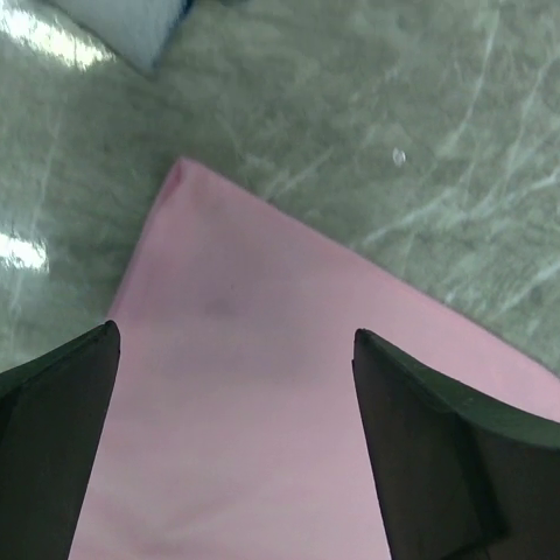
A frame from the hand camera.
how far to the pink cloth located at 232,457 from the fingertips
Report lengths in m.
Approx. 0.125 meters
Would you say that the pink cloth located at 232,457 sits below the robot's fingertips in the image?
Yes
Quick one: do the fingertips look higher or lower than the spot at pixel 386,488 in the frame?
Higher
